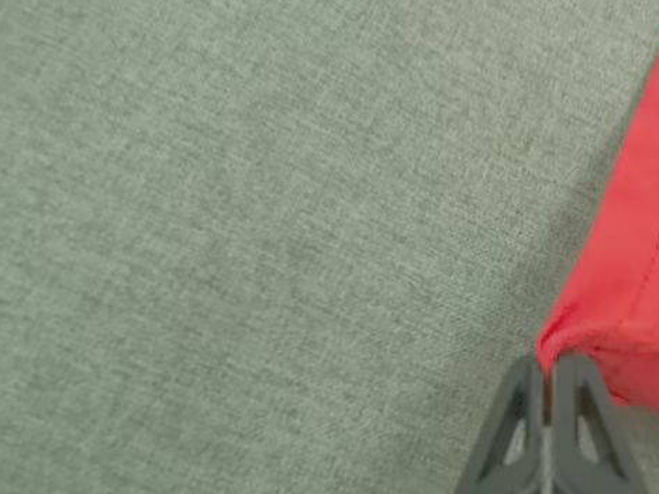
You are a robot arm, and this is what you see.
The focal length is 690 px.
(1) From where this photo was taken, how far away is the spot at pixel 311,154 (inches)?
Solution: About 6.0 inches
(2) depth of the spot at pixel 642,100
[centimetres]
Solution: About 16.9 centimetres
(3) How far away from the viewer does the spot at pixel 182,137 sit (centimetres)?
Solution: About 15.2 centimetres
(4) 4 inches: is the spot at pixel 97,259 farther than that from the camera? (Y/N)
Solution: Y
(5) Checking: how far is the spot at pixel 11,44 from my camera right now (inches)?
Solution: About 6.2 inches
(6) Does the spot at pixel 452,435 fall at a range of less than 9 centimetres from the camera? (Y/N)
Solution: N
